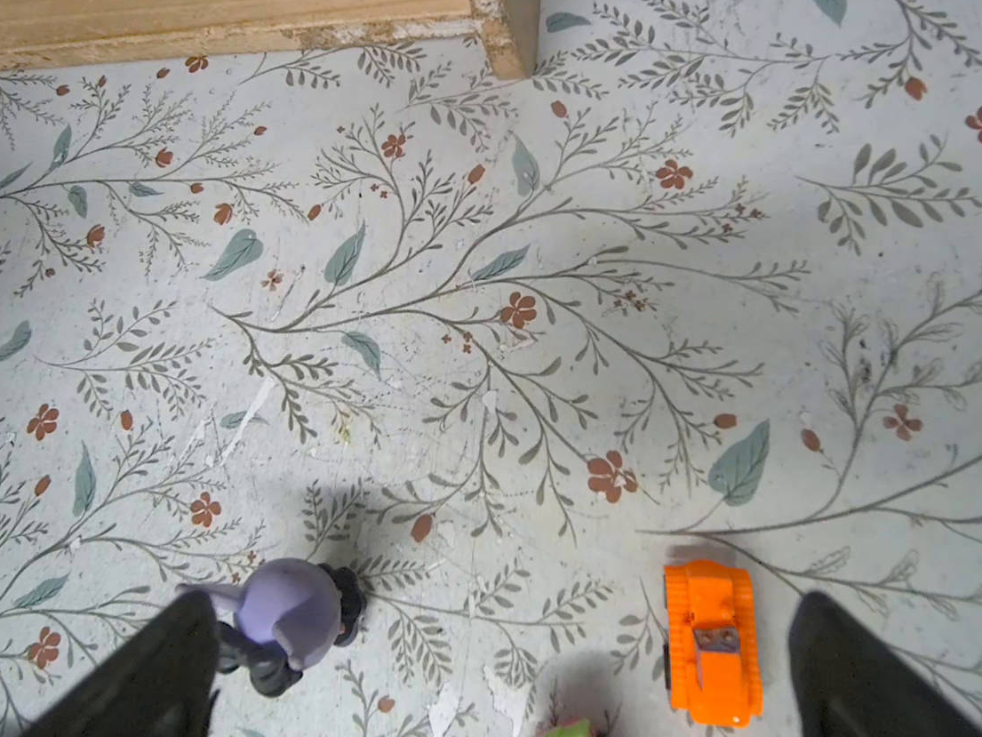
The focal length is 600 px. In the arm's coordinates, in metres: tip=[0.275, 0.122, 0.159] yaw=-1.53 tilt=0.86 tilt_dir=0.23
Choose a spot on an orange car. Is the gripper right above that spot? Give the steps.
Orange car: at (711, 640)
Where the gripper would land: (578, 566)
Error right in the image ≈ 0.043 m
Error up in the image ≈ -0.019 m
Image right, in the arm's axes = (cos(yaw), sin(yaw)) = (cos(-1.53), sin(-1.53)) = (0.041, -0.999)
Image up, in the arm's axes = (-sin(yaw), cos(yaw)) = (0.999, 0.041)
Move = error right * image right + error up * image up = 0.043 * (0.041, -0.999) + (-0.019) * (0.999, 0.041) = (-0.017, -0.044) m
New position = tip + move = (0.275, 0.122) + (-0.017, -0.044) = (0.258, 0.078) m
Length of the move = sqrt((-0.017)^2 + (-0.044)^2) = 0.047 m
Lined up (within 0.02 m)? 0.047 >= 0.02, so no
